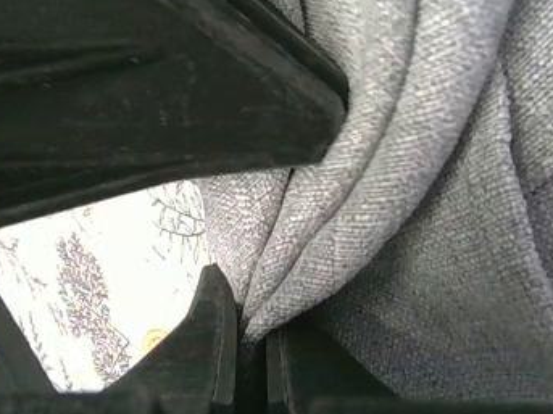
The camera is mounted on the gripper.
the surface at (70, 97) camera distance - 9.4 centimetres
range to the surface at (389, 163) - 9.7 centimetres
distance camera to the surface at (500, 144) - 9.6 centimetres
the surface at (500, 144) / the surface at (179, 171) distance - 5.1 centimetres
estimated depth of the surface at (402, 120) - 9.4 centimetres
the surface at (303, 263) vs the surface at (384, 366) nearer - the surface at (303, 263)
